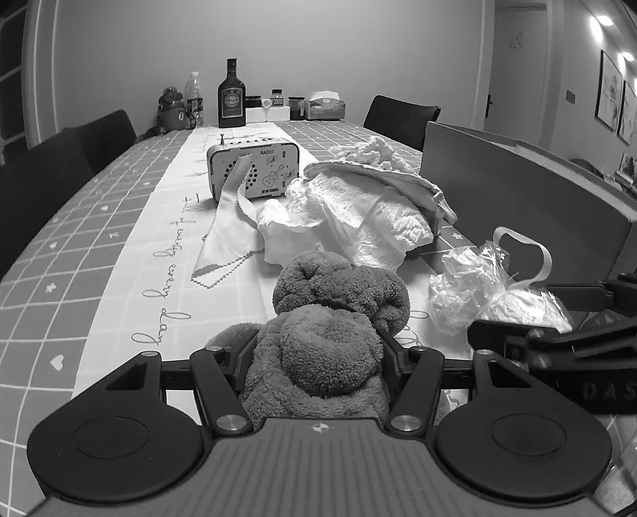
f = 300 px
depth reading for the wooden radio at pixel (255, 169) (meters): 0.35
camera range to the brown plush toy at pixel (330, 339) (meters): 0.12
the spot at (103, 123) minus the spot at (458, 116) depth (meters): -0.71
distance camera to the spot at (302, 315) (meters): 0.12
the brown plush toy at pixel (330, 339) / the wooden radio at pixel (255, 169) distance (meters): 0.29
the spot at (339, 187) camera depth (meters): 0.26
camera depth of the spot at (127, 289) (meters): 0.21
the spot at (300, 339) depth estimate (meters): 0.11
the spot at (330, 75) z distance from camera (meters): 1.05
